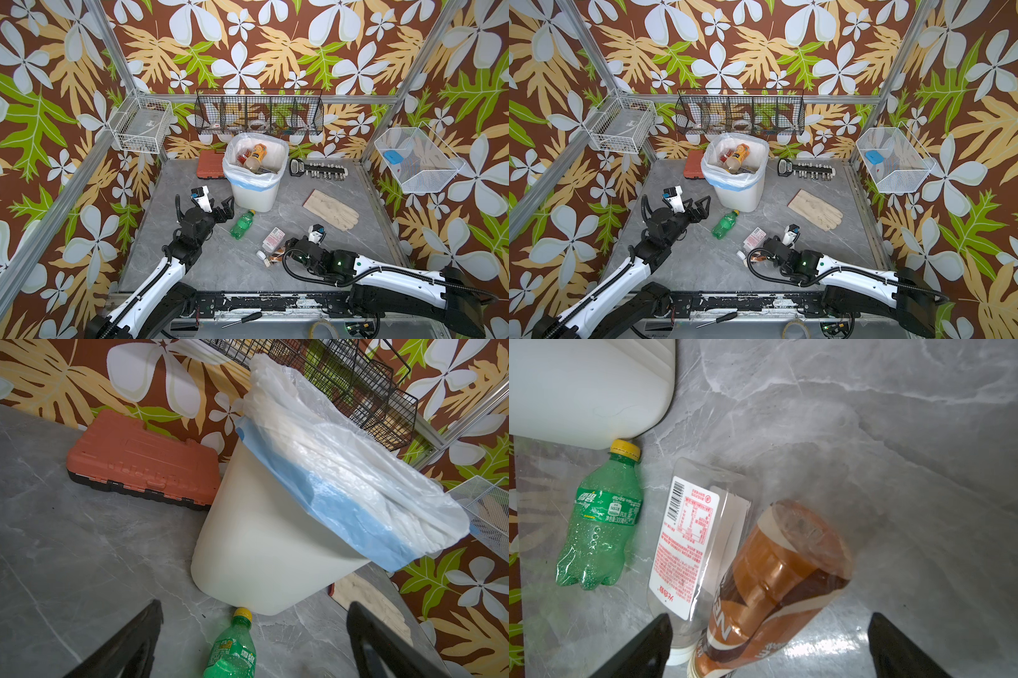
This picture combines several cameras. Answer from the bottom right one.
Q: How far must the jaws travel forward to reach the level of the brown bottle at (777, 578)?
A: 1.2 cm.
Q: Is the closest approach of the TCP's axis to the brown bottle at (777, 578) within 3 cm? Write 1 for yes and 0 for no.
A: 1
